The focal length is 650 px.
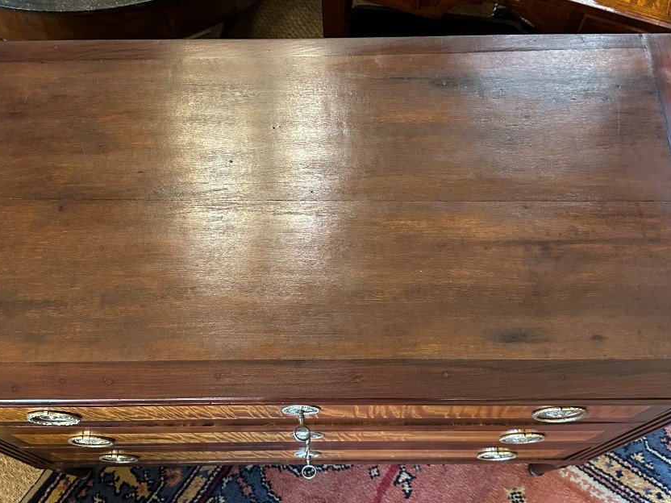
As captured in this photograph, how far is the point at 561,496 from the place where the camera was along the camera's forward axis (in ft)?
3.62

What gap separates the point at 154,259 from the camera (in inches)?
29.3

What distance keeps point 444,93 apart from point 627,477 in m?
0.73

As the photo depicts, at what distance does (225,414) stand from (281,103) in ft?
1.32

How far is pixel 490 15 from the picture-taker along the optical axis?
1393mm

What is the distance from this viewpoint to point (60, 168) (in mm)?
797

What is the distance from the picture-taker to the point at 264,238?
0.76 m

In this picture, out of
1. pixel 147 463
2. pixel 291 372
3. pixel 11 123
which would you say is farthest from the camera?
pixel 147 463

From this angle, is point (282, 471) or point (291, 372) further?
point (282, 471)

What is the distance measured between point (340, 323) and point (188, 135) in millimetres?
322

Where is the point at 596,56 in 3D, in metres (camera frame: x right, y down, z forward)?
(0.35, -0.26, 0.89)

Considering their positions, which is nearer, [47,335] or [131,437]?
[47,335]

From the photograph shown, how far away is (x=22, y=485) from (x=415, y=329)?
0.79 metres

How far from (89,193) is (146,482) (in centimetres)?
55

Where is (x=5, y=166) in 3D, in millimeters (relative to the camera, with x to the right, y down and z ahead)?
(-415, -107, 797)

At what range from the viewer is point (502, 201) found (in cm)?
79

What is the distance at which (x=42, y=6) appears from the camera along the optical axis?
3.41 feet

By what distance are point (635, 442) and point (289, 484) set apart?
1.97ft

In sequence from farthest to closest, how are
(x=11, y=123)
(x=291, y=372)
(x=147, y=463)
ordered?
1. (x=147, y=463)
2. (x=11, y=123)
3. (x=291, y=372)

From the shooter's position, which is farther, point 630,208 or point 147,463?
point 147,463

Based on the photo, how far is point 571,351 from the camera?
0.70 m

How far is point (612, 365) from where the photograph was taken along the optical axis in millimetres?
699

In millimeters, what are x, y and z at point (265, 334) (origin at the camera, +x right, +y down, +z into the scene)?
(-76, 90, 703)
